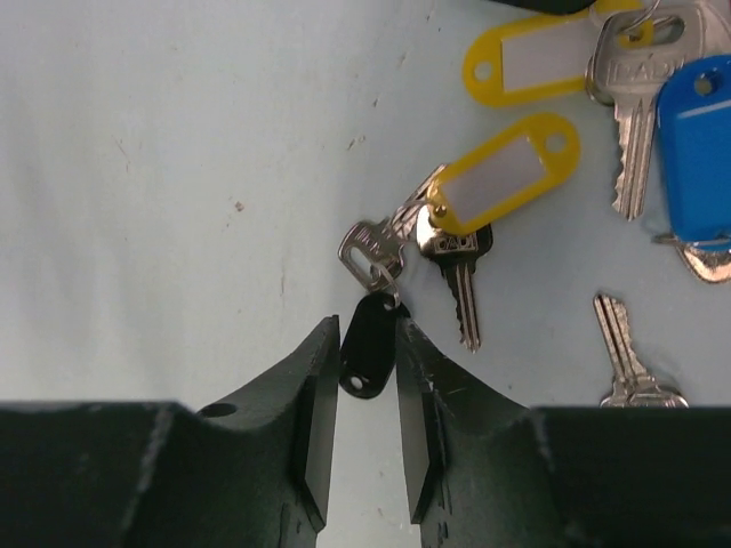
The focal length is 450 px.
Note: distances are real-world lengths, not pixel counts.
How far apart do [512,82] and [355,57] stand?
53 mm

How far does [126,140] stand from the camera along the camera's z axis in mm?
200

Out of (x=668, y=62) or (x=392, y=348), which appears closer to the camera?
(x=668, y=62)

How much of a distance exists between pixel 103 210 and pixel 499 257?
19.0 cm

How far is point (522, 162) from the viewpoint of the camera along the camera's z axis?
0.436ft

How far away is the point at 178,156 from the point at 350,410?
13.0 cm

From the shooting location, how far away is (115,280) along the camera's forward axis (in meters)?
0.23

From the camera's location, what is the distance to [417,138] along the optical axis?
148 millimetres

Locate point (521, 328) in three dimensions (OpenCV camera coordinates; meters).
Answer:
(0.051, 0.017, 0.150)

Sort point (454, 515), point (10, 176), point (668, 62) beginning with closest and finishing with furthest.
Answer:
point (454, 515) < point (668, 62) < point (10, 176)

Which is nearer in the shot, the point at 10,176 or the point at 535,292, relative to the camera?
the point at 535,292

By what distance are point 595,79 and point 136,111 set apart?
0.18 meters

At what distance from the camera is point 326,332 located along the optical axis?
4.92 inches

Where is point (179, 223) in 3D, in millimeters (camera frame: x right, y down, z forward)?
(-85, -24, 199)

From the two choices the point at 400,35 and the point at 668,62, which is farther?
the point at 400,35

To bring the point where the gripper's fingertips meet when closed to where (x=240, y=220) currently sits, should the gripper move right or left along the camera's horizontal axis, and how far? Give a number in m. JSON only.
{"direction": "left", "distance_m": 0.053}

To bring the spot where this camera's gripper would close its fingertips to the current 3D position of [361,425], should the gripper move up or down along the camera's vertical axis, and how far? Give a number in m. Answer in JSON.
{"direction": "down", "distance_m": 0.045}

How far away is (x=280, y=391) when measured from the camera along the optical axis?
0.09 m

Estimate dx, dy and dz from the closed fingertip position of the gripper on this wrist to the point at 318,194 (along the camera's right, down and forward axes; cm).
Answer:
(-1.8, -4.8, 1.8)

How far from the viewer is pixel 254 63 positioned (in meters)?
0.17

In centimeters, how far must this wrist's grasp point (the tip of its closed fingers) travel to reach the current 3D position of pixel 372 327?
1.9

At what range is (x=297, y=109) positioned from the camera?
0.533ft

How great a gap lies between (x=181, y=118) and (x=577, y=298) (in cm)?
16.7

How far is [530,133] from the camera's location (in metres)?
0.13

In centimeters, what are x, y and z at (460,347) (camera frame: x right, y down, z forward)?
(3.2, 2.5, 16.0)

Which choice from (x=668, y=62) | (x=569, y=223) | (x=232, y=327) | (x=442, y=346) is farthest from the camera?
(x=232, y=327)

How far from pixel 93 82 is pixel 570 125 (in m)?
0.20
